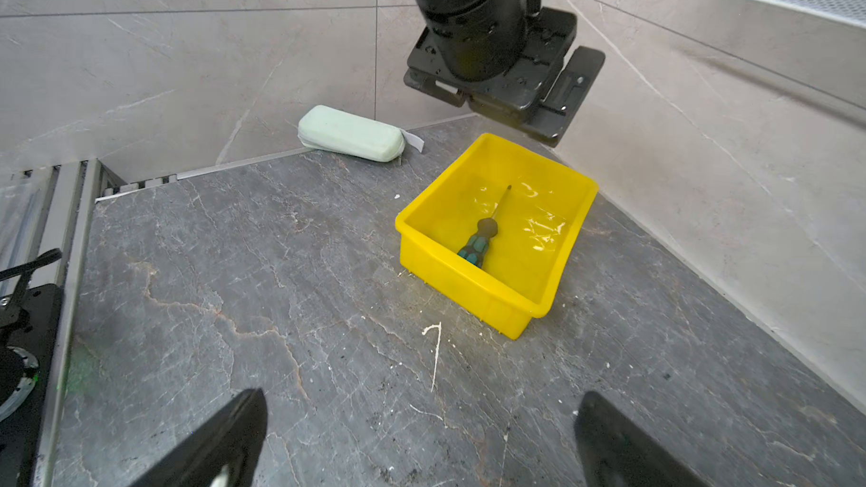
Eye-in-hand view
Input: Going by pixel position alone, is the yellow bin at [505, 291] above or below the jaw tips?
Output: In the picture, the yellow bin at [505, 291] is above the jaw tips.
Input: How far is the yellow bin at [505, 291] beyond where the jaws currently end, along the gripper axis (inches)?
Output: Looks like 7.1 inches.
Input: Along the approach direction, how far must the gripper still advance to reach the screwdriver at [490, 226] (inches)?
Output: Roughly 12.1 inches.
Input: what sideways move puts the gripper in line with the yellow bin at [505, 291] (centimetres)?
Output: Close to 7.8 centimetres right.
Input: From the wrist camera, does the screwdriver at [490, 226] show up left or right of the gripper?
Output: It's right for the screwdriver at [490, 226].
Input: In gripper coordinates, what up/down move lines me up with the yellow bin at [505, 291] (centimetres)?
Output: The up/down offset of the yellow bin at [505, 291] from the tool axis, in the gripper frame, is 10.8 centimetres down.
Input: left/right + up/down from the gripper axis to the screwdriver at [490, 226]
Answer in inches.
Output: It's 3.4 inches right and 4.4 inches down in the gripper's frame.
